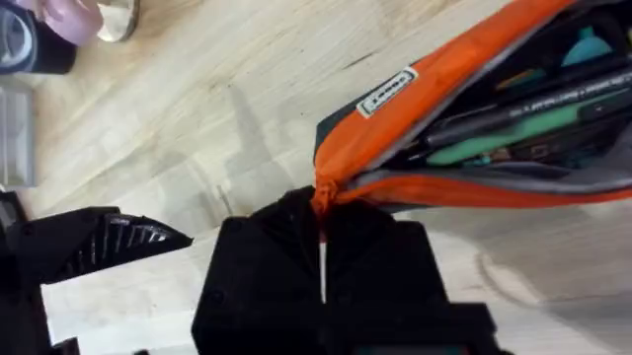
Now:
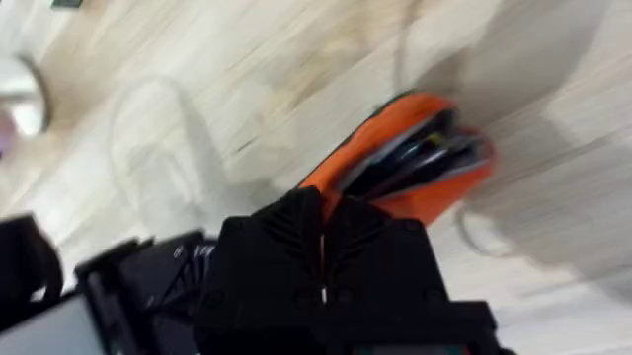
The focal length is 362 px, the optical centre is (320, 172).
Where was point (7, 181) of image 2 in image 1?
[73, 95]
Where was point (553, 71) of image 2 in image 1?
out of view
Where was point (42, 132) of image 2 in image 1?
[124, 40]
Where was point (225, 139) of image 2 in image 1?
[335, 52]
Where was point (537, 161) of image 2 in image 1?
out of view
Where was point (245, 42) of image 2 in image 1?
out of view
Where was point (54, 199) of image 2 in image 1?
[119, 116]
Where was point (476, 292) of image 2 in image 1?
out of view
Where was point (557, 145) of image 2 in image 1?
out of view
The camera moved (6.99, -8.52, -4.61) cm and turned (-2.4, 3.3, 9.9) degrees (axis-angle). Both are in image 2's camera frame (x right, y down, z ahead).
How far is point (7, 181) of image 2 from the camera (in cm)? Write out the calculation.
In image 1: (73, 95)
Lens distortion: small
Without the rotation = (73, 95) rotated by (2.4, -3.3, -9.9) degrees = (28, 123)
Shift in y = 123 - 181 = -58 px
Pixels from centre = 123 - 172 = -49 px
Depth = (focal length * move down - pixels from centre * move ahead) / shift = (362 * (-8.52) - (-49) * (-4.61)) / (-58) = (-3084.24 - 225.89) / (-58) = -3310.13 / (-58) = 57.1 cm
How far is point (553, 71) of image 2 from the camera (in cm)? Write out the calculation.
In image 1: out of view, so can't triangulate
Estimated depth ≈ 23.3 cm
